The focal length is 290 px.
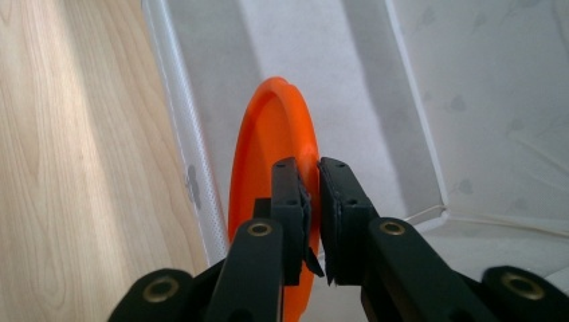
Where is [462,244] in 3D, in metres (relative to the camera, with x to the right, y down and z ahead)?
(0.181, 0.086, 0.294)

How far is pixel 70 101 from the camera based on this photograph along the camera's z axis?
0.273 m

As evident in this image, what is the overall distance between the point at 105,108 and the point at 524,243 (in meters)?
0.401

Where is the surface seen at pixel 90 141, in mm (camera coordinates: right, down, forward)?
(-183, -18, 274)

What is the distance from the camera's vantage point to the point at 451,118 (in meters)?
0.323

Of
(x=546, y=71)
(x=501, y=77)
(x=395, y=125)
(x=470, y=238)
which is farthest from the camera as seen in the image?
(x=395, y=125)

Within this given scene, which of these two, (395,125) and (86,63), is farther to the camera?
(395,125)

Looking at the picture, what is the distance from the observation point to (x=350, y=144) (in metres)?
0.335

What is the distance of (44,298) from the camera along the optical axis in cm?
25.7

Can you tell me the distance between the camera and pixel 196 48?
0.307 meters

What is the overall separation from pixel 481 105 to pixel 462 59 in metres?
0.051

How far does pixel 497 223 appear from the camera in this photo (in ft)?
0.964

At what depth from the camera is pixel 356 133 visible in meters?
0.337

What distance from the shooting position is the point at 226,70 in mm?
312

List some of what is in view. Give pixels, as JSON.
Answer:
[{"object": "orange plastic plate", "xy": [269, 153]}]

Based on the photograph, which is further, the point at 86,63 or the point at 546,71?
the point at 86,63

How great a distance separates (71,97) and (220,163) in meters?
0.152

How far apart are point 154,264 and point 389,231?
0.881ft
